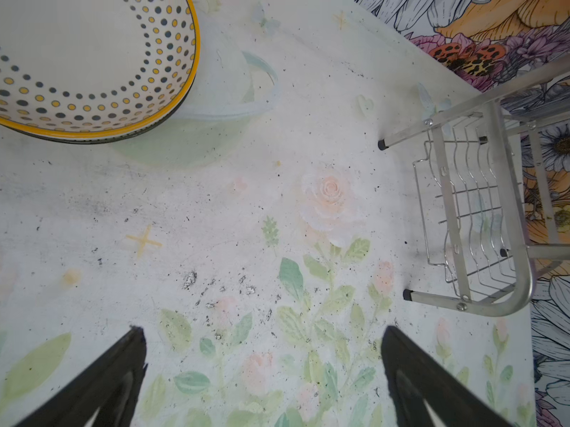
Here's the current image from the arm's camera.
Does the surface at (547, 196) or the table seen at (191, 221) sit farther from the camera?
surface at (547, 196)
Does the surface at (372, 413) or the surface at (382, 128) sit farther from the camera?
surface at (382, 128)
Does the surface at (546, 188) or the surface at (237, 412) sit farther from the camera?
surface at (546, 188)
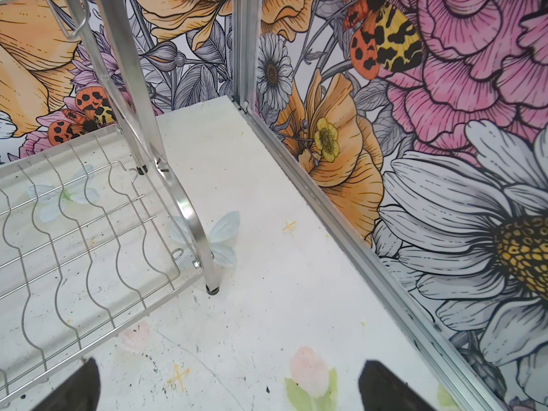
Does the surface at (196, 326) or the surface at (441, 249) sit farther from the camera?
surface at (441, 249)
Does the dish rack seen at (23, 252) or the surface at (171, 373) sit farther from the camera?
dish rack seen at (23, 252)
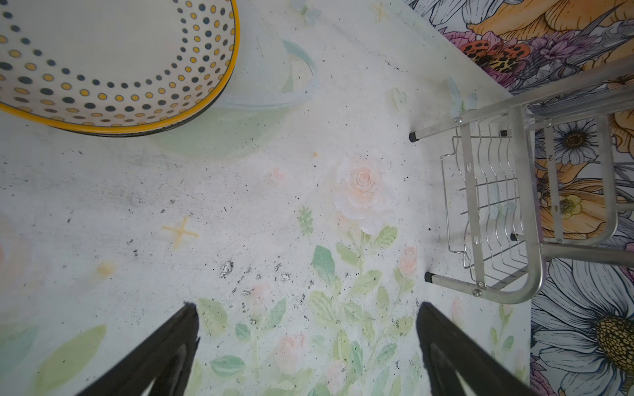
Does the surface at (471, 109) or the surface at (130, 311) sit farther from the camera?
surface at (471, 109)
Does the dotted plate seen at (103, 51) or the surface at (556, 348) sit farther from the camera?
surface at (556, 348)
